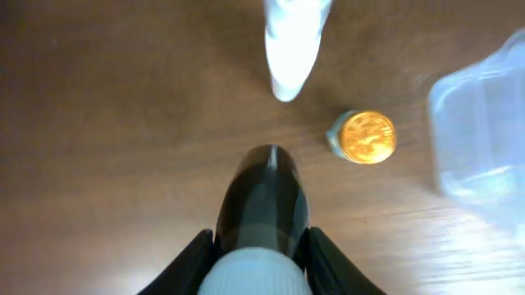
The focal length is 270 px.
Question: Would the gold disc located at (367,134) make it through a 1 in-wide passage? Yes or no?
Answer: no

